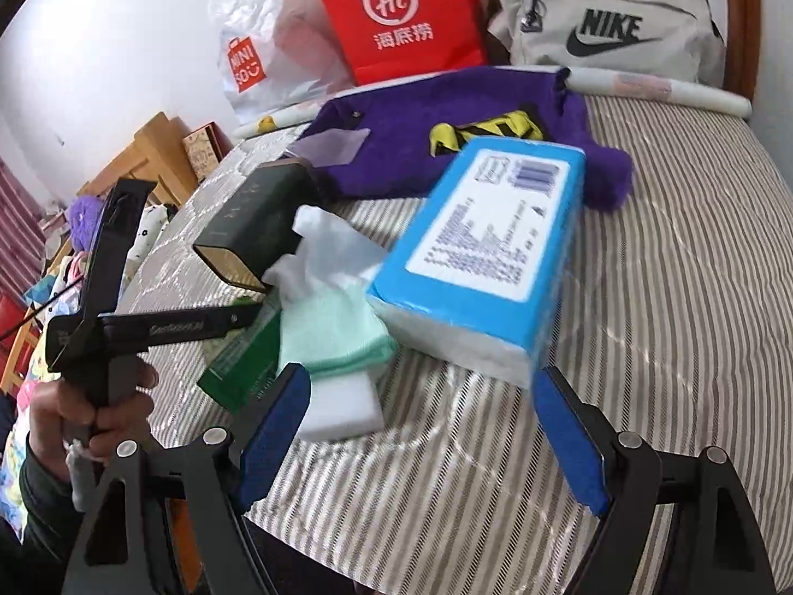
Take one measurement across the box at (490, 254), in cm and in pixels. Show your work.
Actual size ≈ 8.9 cm
Endpoints: (403, 235), (562, 270)
Apparent size = √((562 − 403)² + (270 − 235)²) = 163 px
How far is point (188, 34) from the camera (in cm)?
52.8
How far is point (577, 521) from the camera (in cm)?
12.7
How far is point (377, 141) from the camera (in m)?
0.386
